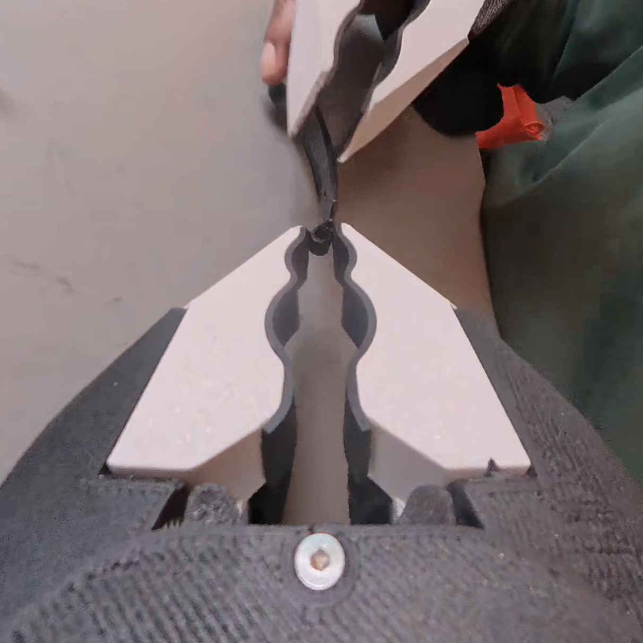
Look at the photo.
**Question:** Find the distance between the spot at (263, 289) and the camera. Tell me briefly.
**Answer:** From the viewpoint of this photo, the spot at (263, 289) is 10.1 cm away.

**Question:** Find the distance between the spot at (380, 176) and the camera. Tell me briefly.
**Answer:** From the viewpoint of this photo, the spot at (380, 176) is 24.3 cm away.

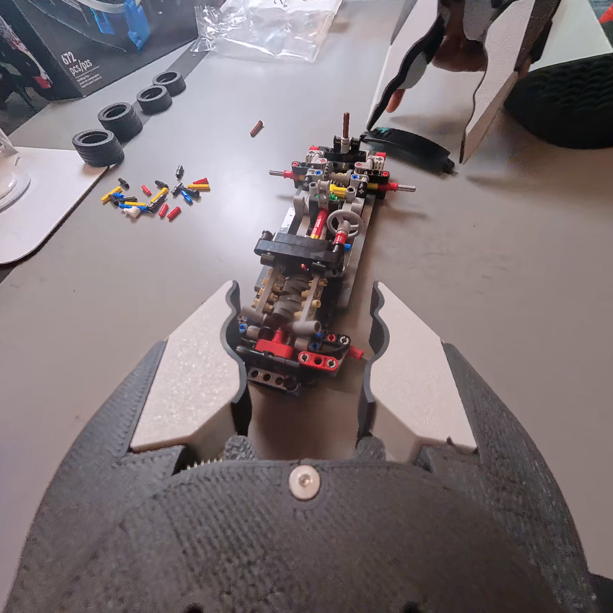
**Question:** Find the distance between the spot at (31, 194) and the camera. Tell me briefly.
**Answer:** From the viewpoint of this photo, the spot at (31, 194) is 28.5 cm away.

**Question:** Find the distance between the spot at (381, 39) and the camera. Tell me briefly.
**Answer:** From the viewpoint of this photo, the spot at (381, 39) is 39.5 cm away.

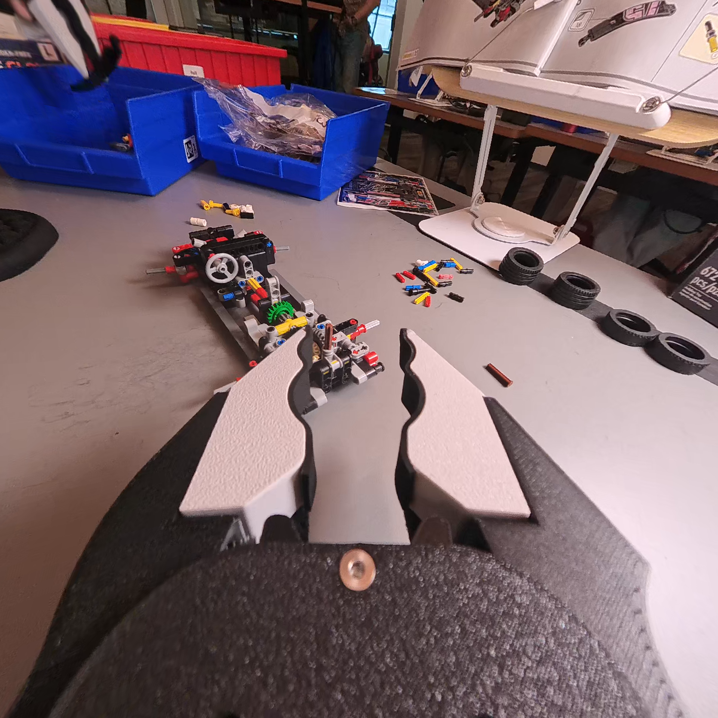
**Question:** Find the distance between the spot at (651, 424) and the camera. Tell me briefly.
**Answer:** From the viewpoint of this photo, the spot at (651, 424) is 22.8 cm away.

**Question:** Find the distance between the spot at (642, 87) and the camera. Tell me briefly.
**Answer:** From the viewpoint of this photo, the spot at (642, 87) is 26.3 cm away.

